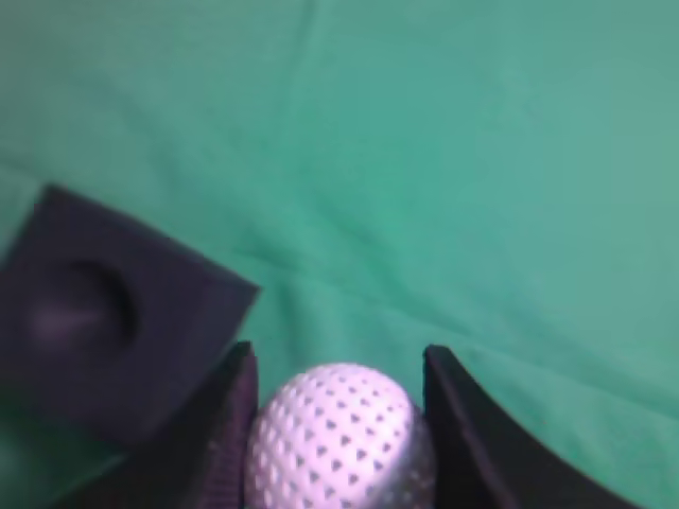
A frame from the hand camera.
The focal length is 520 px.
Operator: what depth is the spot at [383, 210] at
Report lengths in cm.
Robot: 29.8 centimeters
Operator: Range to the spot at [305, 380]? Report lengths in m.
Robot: 0.105 meters
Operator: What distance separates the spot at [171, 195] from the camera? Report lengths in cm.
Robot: 30.7 centimeters
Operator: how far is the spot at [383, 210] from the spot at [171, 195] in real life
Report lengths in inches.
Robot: 4.9 inches
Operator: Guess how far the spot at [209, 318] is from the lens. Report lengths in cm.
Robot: 22.8 centimeters
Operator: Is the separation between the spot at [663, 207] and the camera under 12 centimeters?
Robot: No
